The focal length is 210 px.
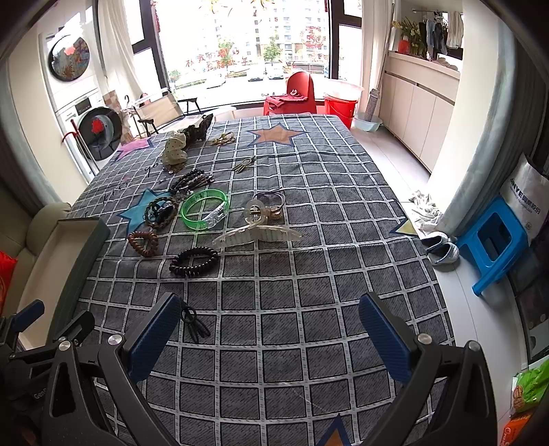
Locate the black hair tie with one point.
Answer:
[193, 324]

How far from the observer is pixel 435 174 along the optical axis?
977 mm

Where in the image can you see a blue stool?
(494, 243)

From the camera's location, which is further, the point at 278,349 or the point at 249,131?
the point at 249,131

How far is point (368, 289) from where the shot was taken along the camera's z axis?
0.218m

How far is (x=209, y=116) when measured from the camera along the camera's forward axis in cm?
46.7

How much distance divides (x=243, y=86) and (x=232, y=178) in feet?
6.594

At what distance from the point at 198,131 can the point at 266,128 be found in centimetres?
17.9

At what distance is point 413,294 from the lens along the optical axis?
20.0 cm

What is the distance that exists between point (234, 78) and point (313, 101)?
2.901ft

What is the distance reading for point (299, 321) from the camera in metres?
0.203

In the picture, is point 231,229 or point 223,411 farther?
point 231,229

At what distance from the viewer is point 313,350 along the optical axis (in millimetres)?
182

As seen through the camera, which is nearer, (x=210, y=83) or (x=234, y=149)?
(x=234, y=149)

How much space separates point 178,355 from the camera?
0.600 feet

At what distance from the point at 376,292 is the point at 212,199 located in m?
0.277

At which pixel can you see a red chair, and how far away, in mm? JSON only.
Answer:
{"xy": [301, 89], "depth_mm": 1505}

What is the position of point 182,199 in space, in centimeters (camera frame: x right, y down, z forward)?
(-15.0, -6.1, 34.3)

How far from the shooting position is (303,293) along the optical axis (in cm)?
22.3

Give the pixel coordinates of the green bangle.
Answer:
(205,209)

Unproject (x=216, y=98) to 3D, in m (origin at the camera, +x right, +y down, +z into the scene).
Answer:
(-0.552, -1.440, 1.859)
